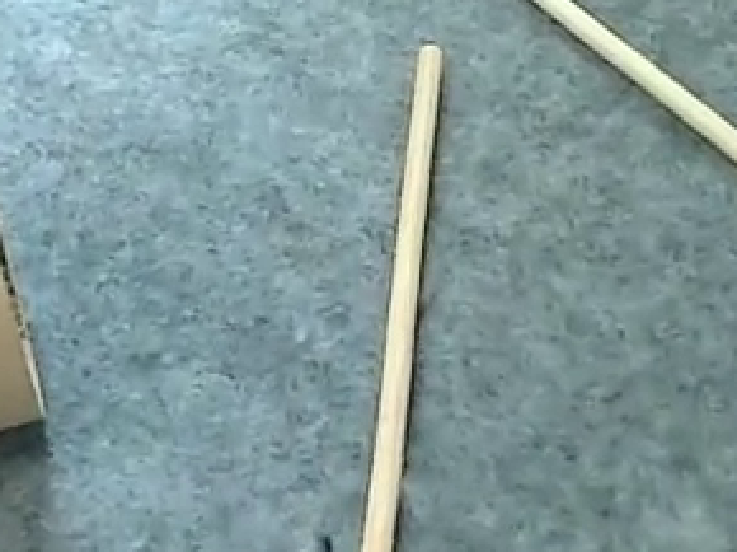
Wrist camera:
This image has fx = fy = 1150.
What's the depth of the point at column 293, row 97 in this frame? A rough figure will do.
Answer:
around 9 in
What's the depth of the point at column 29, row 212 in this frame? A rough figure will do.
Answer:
around 8 in
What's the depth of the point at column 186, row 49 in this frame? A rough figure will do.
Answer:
around 9 in
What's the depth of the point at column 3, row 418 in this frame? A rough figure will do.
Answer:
around 7 in
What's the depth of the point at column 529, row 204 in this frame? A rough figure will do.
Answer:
around 8 in
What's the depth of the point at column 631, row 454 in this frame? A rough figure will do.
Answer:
around 8 in
